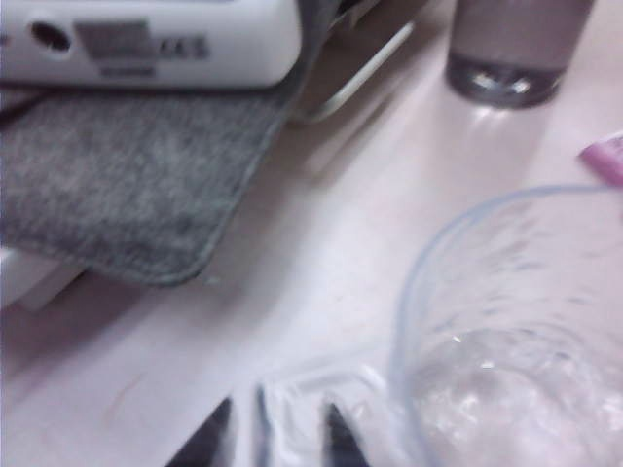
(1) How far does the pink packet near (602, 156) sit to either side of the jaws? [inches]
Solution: right 5.9 in
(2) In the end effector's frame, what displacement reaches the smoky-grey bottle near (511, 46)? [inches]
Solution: right 4.3 in, up 2.1 in, forward 7.6 in
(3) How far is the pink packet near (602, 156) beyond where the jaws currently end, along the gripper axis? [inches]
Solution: 6.0 in
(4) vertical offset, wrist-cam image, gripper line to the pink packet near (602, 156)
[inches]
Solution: up 0.2 in
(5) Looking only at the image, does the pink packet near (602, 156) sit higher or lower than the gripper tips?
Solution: higher
